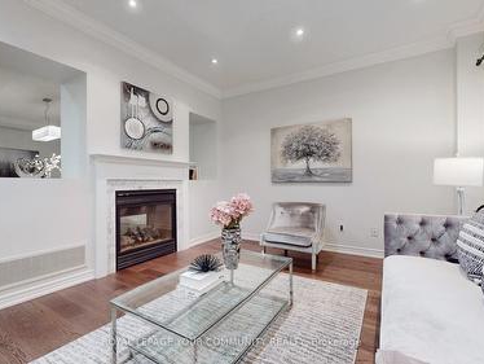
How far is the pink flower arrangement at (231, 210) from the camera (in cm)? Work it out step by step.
Endpoints: (211, 219), (252, 202)
True span ≈ 32.8 cm
Apparent span = √((252 - 211)² + (219 - 202)²) = 44 px
Focal length ≈ 260 px
Distance = focal length · true span / apparent span = 260 · 32.8 / 44 = 193.8 cm
